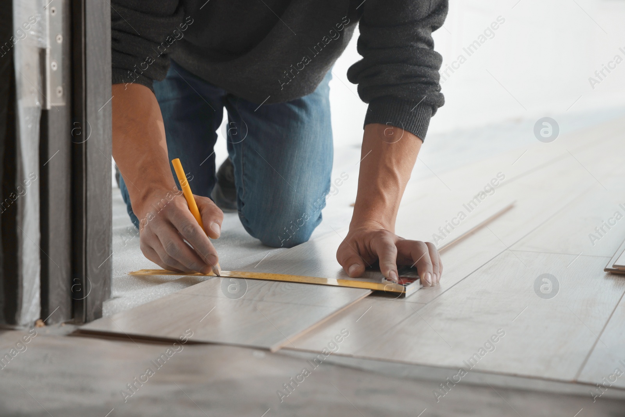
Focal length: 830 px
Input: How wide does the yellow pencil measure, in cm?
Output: 0.9
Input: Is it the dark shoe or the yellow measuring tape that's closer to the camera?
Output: yellow measuring tape
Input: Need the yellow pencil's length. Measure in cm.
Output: 15.2
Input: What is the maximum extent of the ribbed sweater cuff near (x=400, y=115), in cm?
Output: 8.5
